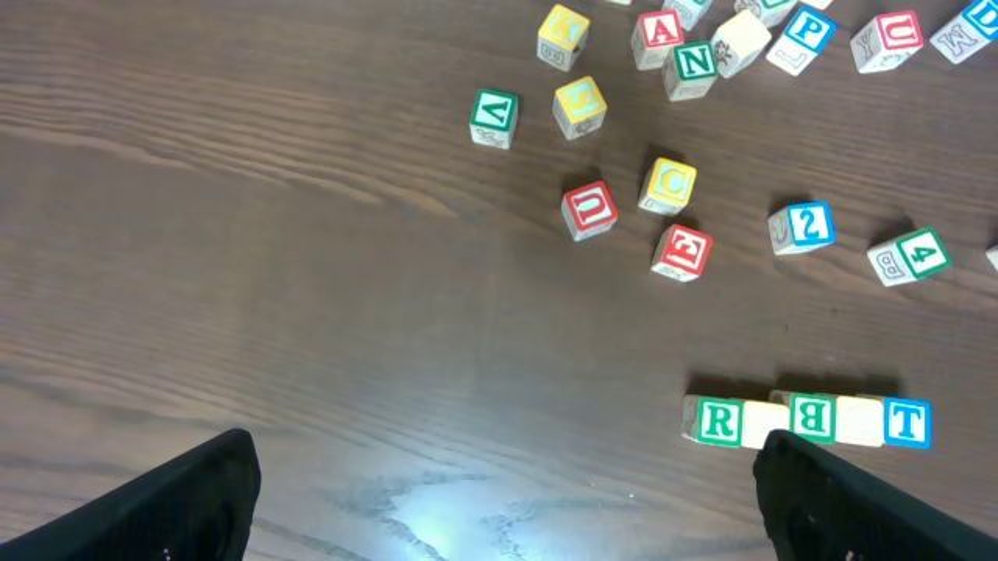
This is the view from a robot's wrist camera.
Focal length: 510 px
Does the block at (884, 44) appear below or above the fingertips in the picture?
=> Above.
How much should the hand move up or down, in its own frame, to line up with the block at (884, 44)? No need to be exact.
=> Up by 66 mm.
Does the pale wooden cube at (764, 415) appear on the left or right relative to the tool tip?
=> Right.
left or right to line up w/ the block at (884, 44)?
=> Right.
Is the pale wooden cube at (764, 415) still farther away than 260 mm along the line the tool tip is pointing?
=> No.
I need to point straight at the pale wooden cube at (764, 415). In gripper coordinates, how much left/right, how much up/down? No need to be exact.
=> Right by 173 mm, down by 153 mm.
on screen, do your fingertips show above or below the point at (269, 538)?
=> Above.
